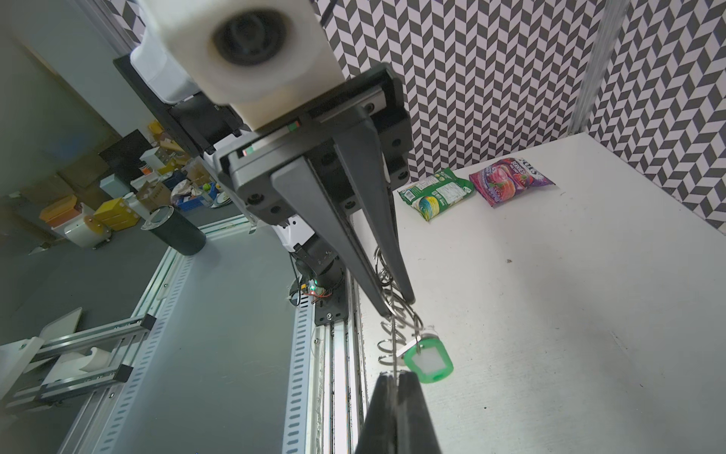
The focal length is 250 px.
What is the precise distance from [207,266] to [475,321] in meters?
0.700

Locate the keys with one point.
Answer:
(428, 362)

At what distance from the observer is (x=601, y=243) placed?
1.627 feet

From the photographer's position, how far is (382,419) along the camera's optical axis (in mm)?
70

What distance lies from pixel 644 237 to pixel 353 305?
57.8 cm

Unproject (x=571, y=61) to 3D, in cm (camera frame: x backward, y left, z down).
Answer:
(-60.5, -44.8, -39.5)

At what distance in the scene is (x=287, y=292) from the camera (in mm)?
583

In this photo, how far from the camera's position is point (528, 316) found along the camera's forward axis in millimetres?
440

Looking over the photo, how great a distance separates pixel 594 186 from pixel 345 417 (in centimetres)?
69.3

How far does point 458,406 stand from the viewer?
1.252ft

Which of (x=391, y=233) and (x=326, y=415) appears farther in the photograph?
(x=326, y=415)

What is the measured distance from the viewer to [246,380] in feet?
1.571

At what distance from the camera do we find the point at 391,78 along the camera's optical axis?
12.9 centimetres

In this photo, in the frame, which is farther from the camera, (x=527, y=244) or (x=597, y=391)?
(x=527, y=244)

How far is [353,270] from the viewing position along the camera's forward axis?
0.394ft

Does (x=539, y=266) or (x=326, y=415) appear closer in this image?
(x=326, y=415)

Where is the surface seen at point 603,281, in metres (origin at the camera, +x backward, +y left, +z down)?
(-0.450, -0.389, 0.070)

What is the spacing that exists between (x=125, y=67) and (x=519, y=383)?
0.632 metres
